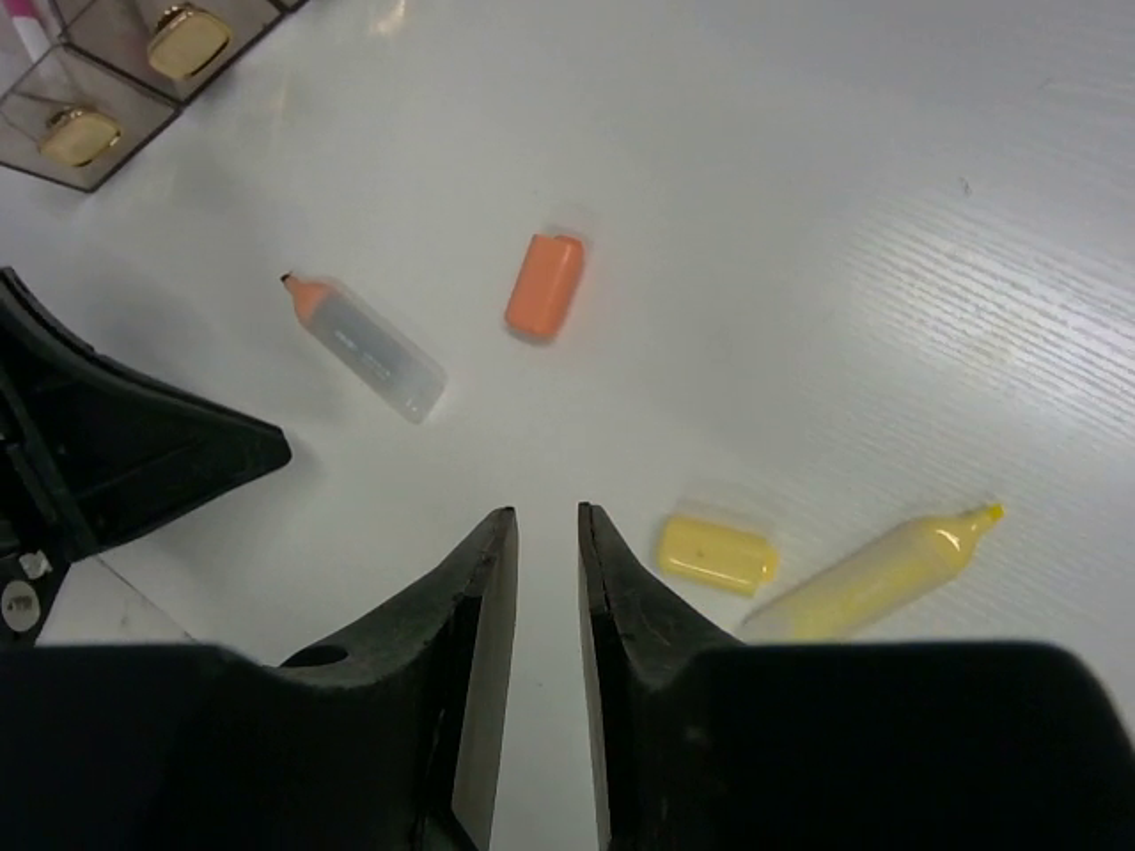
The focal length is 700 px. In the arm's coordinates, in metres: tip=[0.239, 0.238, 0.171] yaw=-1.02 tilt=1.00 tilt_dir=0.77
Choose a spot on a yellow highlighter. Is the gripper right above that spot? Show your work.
Yellow highlighter: at (928, 550)
Going straight down, the gripper lands at: (677, 507)
Error right in the picture: about 0.091 m
Error up in the picture: about -0.016 m
Picture right, in the arm's axes = (cos(yaw), sin(yaw)) = (cos(-1.02), sin(-1.02)) = (0.523, -0.852)
Picture up, in the arm's axes = (-sin(yaw), cos(yaw)) = (0.852, 0.523)
Move = error right * picture right + error up * picture up = 0.091 * (0.523, -0.852) + (-0.016) * (0.852, 0.523) = (0.034, -0.086) m
Goal = tip + move = (0.239, 0.238) + (0.034, -0.086) = (0.273, 0.152) m
Length of the move = sqrt(0.034^2 + (-0.086)^2) = 0.092 m
Lined up (within 0.02 m)? 0.092 >= 0.02, so no
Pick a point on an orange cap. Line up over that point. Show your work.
Orange cap: at (550, 275)
Going straight down, the gripper lands at: (677, 507)
Error right in the picture: about -0.044 m
Error up in the picture: about 0.094 m
Picture right, in the arm's axes = (cos(yaw), sin(yaw)) = (cos(-1.02), sin(-1.02)) = (0.523, -0.852)
Picture up, in the arm's axes = (-sin(yaw), cos(yaw)) = (0.852, 0.523)
Move = error right * picture right + error up * picture up = -0.044 * (0.523, -0.852) + 0.094 * (0.852, 0.523) = (0.057, 0.087) m
Goal = tip + move = (0.239, 0.238) + (0.057, 0.087) = (0.296, 0.325) m
Length of the move = sqrt(0.057^2 + 0.087^2) = 0.104 m
Lined up to begin with (within 0.02 m)? 0.104 >= 0.02, so no
